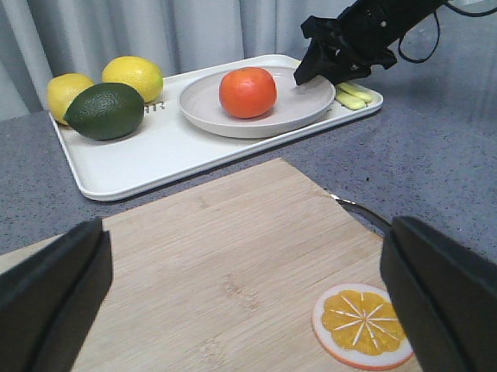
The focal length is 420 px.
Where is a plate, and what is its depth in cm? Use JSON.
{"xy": [301, 105], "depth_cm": 55.7}
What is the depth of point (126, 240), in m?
0.324
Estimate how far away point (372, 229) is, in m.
0.337
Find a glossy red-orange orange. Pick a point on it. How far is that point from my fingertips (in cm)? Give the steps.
Where the fingertips would meet: pixel (244, 269), depth ≈ 11.6 cm
Glossy red-orange orange: pixel (248, 93), depth ≈ 48.3 cm
Ahead = object depth - fingertip depth = 48.3 - 11.6 = 36.7 cm
Right of the fingertips ≈ 0.3 cm
Down from the fingertips ≈ -9.6 cm
Straight-line distance = sqrt(ahead^2 + right^2 + down^2) = sqrt(36.7^2 + 0.3^2 + (-9.6)^2) = 37.9 cm
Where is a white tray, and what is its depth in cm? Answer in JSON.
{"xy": [169, 149], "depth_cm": 47.1}
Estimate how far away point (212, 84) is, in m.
0.606
